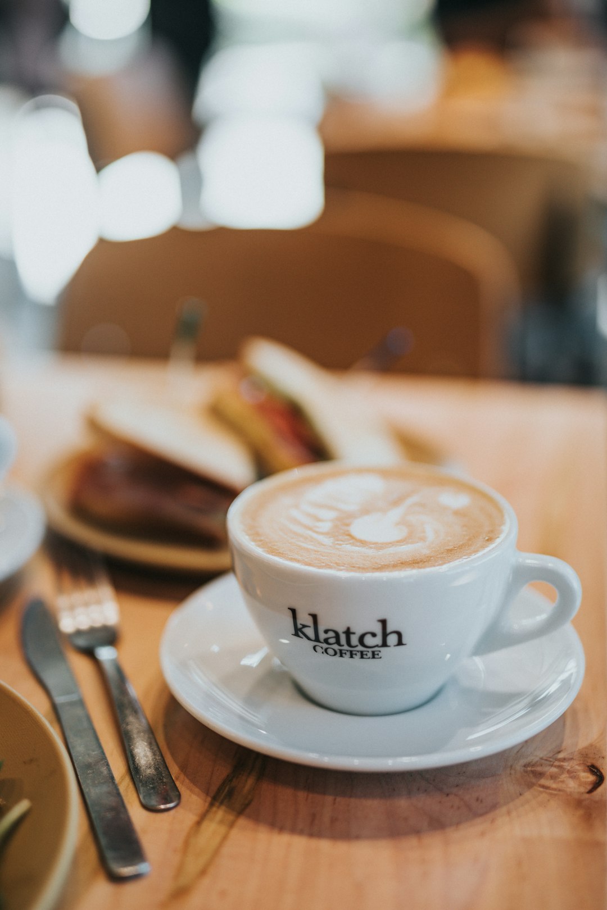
Q: closer to camera: the toasted bread slice at (179, 440) or the white ceramic cup at (392, 615)?
A) the toasted bread slice
B) the white ceramic cup
A: B)
Q: The white saucer at (353, 742) length?
A) 10.1 centimeters
B) 14.5 centimeters
A: B)
Q: Calculate the distance from the sandwich at (299, 412) to the toasted bread slice at (179, 440).
A) 17.9 centimeters
B) 9.8 centimeters
A: B)
Q: 10 centimeters of clearance, enough for the sandwich at (299, 412)?
A) No
B) Yes
A: B)
Q: For a two-finger grasp, how wide is the white ceramic cup at (392, 615)?
A) 5.3 centimeters
B) 2.5 centimeters
C) 11.3 centimeters
A: C)
Q: Which sits further from the lens, the metal fork or the metal knife?
A) the metal knife
B) the metal fork
A: B)
